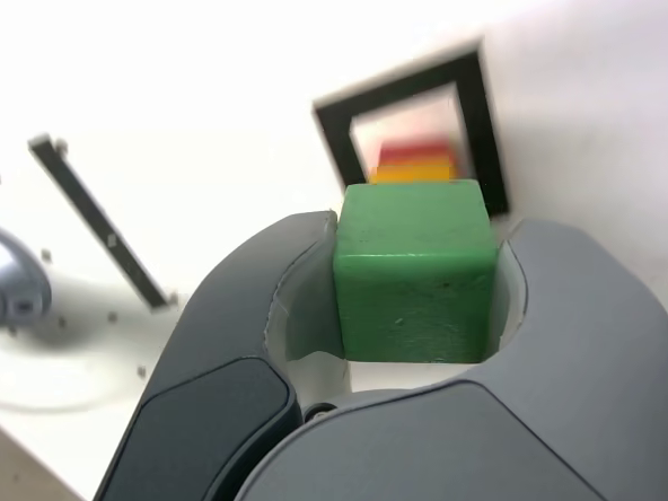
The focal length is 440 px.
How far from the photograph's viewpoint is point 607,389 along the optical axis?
0.192 feet

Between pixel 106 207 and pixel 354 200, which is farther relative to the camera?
pixel 106 207

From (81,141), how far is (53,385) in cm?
27.8

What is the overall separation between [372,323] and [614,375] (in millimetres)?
61

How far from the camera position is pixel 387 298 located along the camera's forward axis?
0.109 meters

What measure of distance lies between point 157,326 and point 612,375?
367 mm

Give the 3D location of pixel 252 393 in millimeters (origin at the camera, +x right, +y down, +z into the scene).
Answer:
(-13, 22, 69)

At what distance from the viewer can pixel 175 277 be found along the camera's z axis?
340mm

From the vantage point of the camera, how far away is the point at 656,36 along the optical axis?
0.720 feet

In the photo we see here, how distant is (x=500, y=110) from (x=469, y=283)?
17.8cm

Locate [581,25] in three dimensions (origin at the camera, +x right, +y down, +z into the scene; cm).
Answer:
(12.5, -11.3, 22.1)

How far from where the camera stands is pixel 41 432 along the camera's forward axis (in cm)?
48.5

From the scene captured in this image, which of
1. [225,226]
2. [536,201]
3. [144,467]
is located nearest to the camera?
[144,467]

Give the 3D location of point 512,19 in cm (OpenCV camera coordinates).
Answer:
(9.1, -11.7, 22.3)

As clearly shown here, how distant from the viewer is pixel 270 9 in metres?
0.234

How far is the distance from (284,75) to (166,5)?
0.236 feet

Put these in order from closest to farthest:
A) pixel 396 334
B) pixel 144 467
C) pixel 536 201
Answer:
pixel 144 467 < pixel 396 334 < pixel 536 201

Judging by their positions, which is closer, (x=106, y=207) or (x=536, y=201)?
(x=536, y=201)

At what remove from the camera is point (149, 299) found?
14.00 inches

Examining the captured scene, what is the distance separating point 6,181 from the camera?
31.1 cm

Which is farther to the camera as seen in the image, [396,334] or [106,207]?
[106,207]

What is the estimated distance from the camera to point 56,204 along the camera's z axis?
1.041 ft

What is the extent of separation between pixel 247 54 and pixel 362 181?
0.099 m
